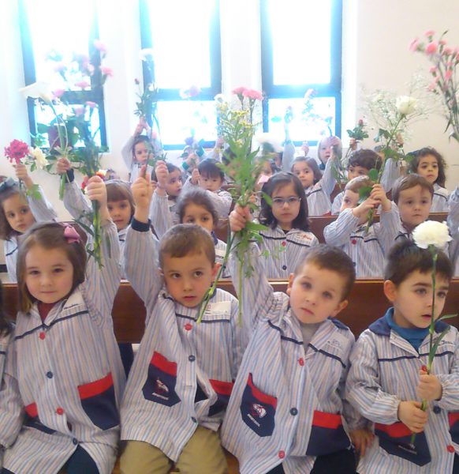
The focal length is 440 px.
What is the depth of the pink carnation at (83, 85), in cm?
152.5
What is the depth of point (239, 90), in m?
3.045
